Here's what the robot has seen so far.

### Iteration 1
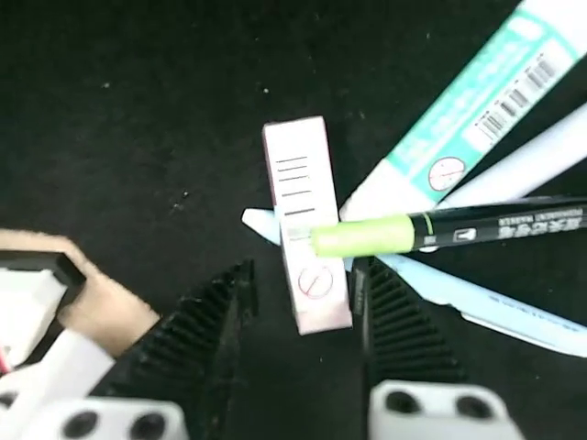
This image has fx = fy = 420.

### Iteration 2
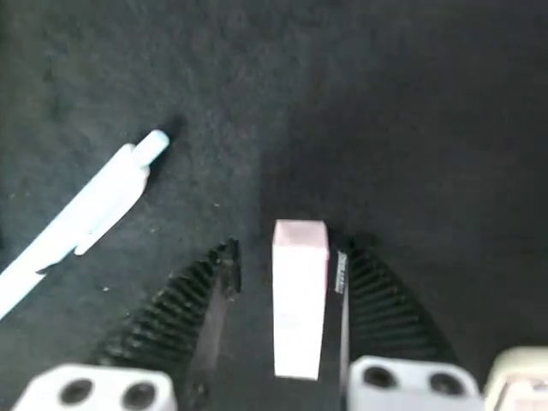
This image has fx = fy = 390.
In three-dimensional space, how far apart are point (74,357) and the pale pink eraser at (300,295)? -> 0.115 m
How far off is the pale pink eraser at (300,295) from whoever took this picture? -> 0.124 m
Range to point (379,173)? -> 0.113 m
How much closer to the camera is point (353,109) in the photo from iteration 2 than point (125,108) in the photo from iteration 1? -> 0.021 m
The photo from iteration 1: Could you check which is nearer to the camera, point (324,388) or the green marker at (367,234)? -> The green marker at (367,234)
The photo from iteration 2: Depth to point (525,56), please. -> 0.092 m
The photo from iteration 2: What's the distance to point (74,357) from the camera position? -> 0.173 m
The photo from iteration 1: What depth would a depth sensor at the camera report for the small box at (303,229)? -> 0.127 m
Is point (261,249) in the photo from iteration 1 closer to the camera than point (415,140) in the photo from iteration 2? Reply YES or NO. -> NO
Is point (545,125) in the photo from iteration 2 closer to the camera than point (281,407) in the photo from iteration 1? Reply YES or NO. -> YES
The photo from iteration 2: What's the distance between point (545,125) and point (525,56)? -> 0.019 m
